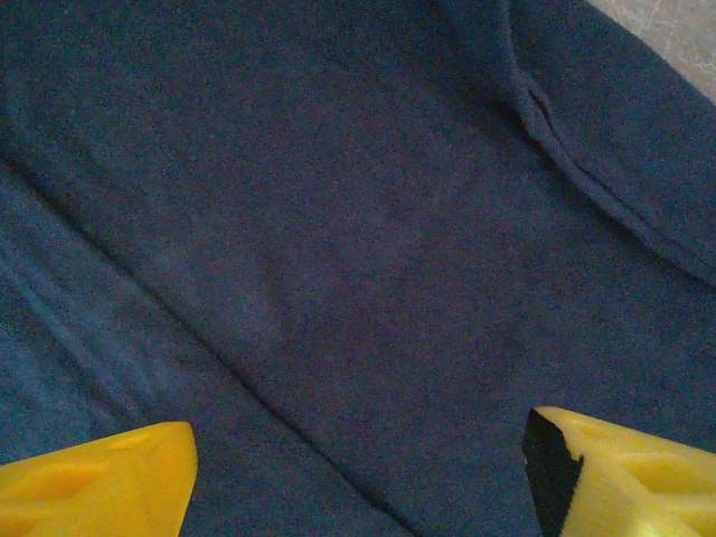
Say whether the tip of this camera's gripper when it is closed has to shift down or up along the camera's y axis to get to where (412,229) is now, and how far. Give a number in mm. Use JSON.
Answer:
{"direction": "up", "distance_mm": 49}

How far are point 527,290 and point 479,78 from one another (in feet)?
0.252

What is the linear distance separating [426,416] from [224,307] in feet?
0.284

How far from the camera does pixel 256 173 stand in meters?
0.148

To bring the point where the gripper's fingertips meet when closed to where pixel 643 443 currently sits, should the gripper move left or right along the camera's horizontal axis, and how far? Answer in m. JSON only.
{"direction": "right", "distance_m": 0.047}

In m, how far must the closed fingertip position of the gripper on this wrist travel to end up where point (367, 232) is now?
0.078

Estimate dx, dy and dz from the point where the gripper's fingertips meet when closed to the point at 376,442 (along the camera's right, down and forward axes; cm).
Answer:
(0.8, 3.2, 7.6)

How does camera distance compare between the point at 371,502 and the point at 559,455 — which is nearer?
the point at 559,455

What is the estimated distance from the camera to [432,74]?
5.78 inches

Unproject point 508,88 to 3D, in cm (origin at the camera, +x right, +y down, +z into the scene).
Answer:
(5.3, -6.2, 15.0)

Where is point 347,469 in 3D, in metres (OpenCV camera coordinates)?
(-0.002, 0.078, 0.170)

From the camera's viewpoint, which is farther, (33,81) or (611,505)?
(33,81)

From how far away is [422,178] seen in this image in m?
0.153

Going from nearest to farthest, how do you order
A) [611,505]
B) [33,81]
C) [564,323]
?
[611,505] < [33,81] < [564,323]

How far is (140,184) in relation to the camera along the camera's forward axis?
0.478ft

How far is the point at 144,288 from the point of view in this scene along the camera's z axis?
152 mm

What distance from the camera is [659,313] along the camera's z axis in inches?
6.61

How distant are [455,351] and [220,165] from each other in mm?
107

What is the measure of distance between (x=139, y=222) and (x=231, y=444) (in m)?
0.088

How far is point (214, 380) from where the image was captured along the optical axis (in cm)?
16.0

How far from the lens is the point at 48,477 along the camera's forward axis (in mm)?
71

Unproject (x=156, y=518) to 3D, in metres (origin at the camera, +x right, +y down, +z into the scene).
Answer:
(-0.035, 0.044, 0.077)

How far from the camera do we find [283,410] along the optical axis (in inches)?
6.45

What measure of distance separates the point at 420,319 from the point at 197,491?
0.107 m

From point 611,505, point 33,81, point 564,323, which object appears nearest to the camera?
point 611,505

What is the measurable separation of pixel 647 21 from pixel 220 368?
19.2cm

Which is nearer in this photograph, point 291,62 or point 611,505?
point 611,505
